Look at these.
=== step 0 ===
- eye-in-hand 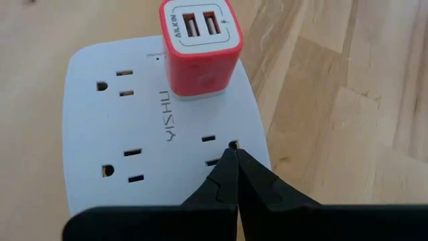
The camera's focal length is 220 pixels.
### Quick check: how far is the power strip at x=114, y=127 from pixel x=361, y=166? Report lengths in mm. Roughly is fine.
about 188 mm

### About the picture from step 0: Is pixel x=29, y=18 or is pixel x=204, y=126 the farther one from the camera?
pixel x=29, y=18

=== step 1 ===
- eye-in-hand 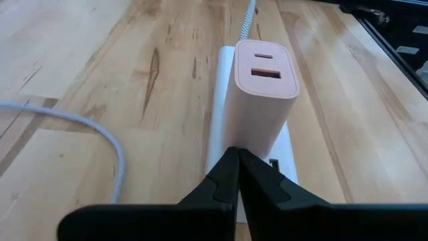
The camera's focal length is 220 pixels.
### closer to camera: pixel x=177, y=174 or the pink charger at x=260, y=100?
the pink charger at x=260, y=100

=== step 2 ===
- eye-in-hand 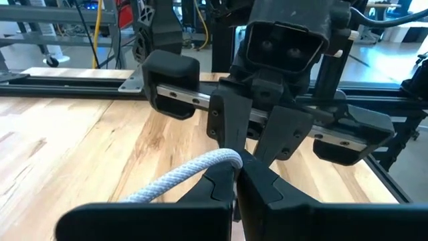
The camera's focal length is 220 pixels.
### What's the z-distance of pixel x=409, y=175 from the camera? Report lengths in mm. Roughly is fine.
about 1252 mm

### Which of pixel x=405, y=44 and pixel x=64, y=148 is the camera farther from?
pixel x=405, y=44

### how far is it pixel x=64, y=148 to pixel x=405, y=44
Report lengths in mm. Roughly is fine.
about 5380 mm

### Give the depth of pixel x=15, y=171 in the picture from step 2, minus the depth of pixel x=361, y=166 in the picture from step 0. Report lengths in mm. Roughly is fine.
127 mm

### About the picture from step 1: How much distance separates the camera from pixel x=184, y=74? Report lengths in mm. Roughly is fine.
about 225 mm

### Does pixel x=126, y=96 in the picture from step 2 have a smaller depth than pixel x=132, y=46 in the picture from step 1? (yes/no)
no

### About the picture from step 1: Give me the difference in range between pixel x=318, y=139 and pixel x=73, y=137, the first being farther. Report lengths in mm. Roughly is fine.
about 29 mm

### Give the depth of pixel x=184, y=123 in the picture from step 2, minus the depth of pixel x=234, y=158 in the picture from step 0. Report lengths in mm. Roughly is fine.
347 mm

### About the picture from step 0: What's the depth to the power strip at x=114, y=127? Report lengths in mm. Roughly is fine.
about 111 mm

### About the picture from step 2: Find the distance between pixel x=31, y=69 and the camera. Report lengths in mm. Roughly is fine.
about 592 mm

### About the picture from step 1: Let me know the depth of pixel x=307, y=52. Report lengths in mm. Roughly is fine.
about 284 mm

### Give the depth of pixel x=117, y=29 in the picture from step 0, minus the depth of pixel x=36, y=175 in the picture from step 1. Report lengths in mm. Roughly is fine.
42 mm

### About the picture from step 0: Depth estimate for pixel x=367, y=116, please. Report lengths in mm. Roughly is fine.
about 196 mm

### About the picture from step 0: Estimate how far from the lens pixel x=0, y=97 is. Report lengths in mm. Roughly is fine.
about 149 mm

